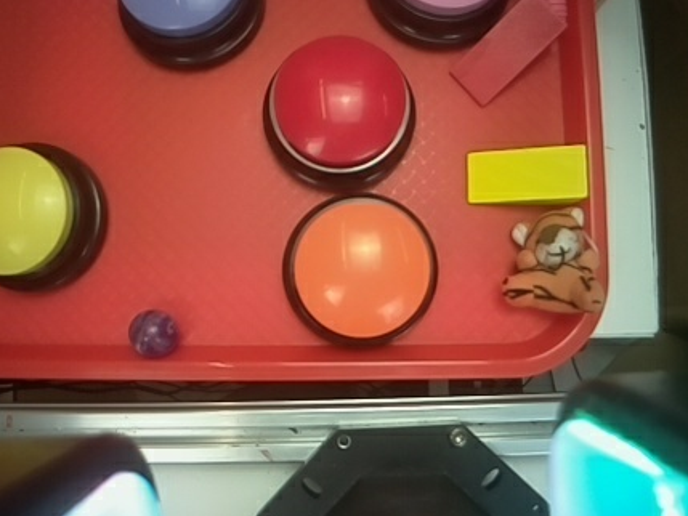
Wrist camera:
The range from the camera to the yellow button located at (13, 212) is 28 cm.
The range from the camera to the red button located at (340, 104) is 29 cm.
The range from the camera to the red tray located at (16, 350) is 31 cm.
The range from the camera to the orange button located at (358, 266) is 28 cm.
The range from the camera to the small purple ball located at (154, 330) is 29 cm.
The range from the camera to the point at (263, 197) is 32 cm.
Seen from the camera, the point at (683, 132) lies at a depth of 33 cm.
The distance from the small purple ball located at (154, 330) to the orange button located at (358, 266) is 12 cm.
